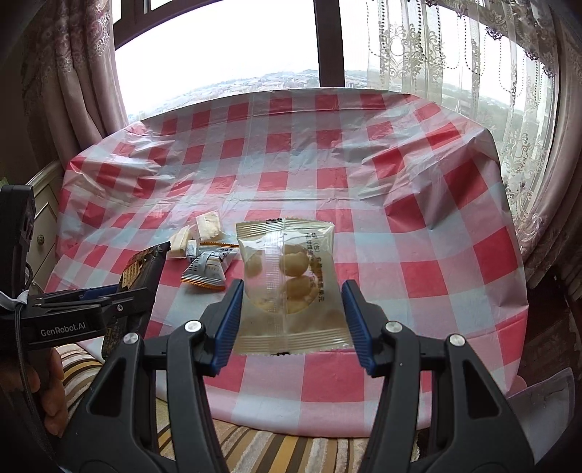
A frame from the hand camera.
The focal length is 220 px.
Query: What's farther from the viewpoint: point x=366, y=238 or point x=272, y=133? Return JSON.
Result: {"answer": "point x=272, y=133"}
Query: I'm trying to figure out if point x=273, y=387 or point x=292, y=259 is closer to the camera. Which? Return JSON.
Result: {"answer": "point x=292, y=259"}
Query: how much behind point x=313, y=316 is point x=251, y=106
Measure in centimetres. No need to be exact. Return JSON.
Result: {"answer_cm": 40}
